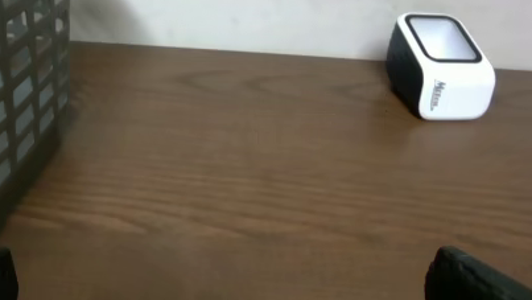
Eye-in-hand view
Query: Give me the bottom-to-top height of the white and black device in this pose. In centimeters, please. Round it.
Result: 9
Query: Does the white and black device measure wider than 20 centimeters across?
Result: No
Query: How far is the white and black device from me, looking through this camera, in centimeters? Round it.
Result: 46
